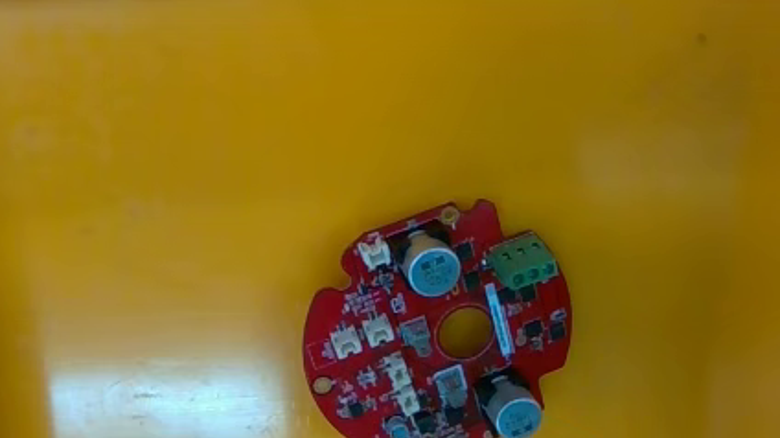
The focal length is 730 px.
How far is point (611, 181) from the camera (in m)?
0.228
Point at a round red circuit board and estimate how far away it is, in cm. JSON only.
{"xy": [389, 354], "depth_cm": 23.2}
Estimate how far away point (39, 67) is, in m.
0.215
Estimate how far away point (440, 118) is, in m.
0.221
